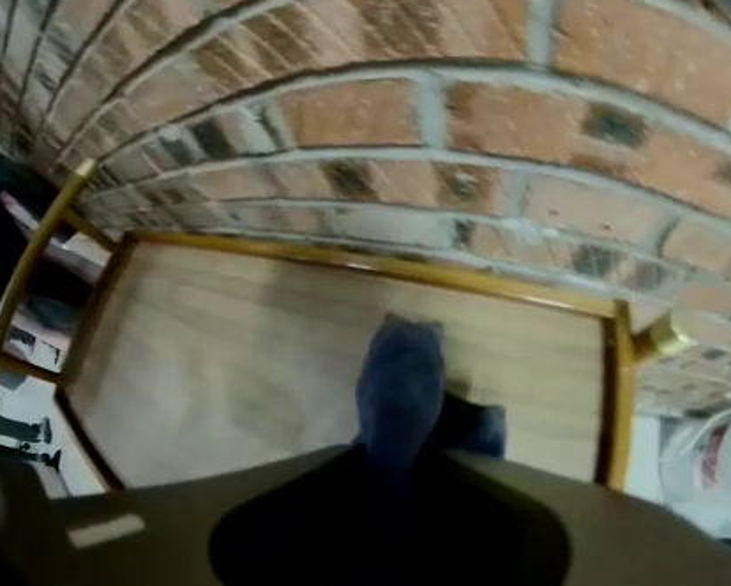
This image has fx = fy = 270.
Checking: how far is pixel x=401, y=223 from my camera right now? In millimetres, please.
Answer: about 267 mm
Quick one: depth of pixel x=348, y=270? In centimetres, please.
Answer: about 22.5 cm
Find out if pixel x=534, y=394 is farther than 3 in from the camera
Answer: yes
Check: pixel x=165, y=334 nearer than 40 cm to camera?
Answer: yes
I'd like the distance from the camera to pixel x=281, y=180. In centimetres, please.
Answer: about 26.9 cm
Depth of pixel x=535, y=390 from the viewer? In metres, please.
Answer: about 0.144 m
